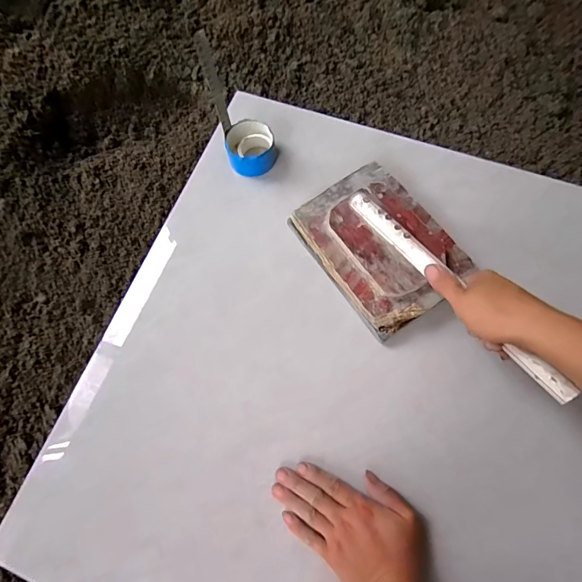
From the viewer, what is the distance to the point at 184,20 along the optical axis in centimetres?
67.0

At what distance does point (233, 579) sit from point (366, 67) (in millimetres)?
782

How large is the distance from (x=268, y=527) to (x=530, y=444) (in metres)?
0.35

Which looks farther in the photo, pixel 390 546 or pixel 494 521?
pixel 494 521

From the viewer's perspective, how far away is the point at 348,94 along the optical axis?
2.113 feet

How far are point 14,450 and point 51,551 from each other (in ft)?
0.43

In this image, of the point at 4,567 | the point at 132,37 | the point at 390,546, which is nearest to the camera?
the point at 390,546

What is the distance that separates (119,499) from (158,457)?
62mm

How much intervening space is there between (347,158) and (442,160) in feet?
0.48

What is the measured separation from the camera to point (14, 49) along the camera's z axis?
2.123 ft

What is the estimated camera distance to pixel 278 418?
515mm

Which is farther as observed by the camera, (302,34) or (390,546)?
(302,34)

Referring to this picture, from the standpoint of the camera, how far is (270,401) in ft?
1.71

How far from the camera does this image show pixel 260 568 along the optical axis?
1.505 ft

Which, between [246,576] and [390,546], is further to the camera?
[246,576]

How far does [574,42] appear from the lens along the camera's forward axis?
0.64 meters

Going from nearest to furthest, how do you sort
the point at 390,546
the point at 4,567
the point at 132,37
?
the point at 390,546, the point at 4,567, the point at 132,37

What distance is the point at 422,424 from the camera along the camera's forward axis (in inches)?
18.78

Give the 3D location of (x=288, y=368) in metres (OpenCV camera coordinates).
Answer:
(-0.003, 0.109, 0.533)

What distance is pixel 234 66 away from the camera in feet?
2.17

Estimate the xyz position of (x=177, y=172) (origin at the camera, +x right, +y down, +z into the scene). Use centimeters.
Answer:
(-18.2, -19.0, 60.9)

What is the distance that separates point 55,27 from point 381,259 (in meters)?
0.73

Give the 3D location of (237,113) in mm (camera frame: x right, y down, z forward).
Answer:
(-90, -298, 638)
